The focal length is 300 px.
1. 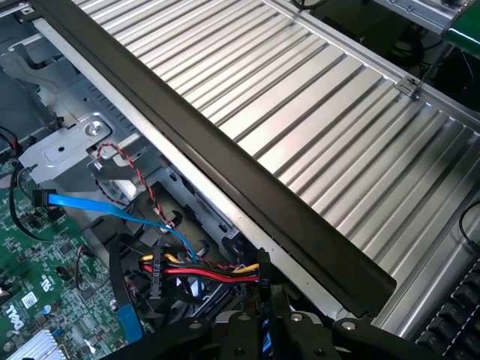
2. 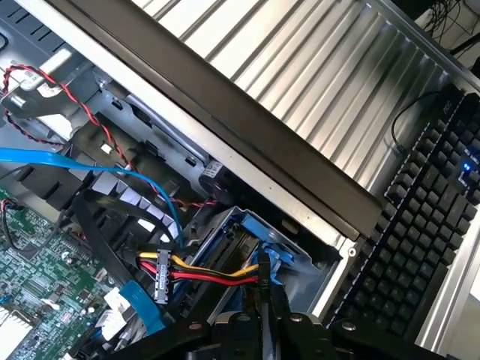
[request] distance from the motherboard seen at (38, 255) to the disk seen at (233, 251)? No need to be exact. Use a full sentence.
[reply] The motherboard seen at (38, 255) and the disk seen at (233, 251) are 20 cm apart.
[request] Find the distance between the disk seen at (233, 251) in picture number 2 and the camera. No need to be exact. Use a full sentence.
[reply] The estimated depth of the disk seen at (233, 251) in picture number 2 from the camera is 17 cm.
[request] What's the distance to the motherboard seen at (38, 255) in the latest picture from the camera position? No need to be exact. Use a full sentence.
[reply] The motherboard seen at (38, 255) in the latest picture is at a depth of 26 cm.
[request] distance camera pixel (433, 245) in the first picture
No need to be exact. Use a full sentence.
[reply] Seen from the camera, pixel (433, 245) in the first picture lies at a depth of 36 cm.
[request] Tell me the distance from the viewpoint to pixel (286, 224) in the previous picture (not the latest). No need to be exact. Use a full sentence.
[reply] Seen from the camera, pixel (286, 224) in the previous picture (not the latest) lies at a depth of 19 cm.
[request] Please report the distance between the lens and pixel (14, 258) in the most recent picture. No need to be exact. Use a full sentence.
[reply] The depth of pixel (14, 258) in the most recent picture is 26 cm.
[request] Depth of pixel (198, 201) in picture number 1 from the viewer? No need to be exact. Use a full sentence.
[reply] By my estimate, pixel (198, 201) in picture number 1 is 27 cm from the camera.
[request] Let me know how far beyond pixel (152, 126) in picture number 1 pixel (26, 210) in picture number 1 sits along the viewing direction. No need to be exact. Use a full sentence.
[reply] Compared with pixel (152, 126) in picture number 1, pixel (26, 210) in picture number 1 is farther from the lens by 12 cm.
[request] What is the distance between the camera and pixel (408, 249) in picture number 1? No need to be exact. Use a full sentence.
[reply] Seen from the camera, pixel (408, 249) in picture number 1 lies at a depth of 36 cm.
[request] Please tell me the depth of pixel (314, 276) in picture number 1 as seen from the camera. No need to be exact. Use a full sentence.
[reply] Relative to the camera, pixel (314, 276) in picture number 1 sits at a depth of 17 cm.
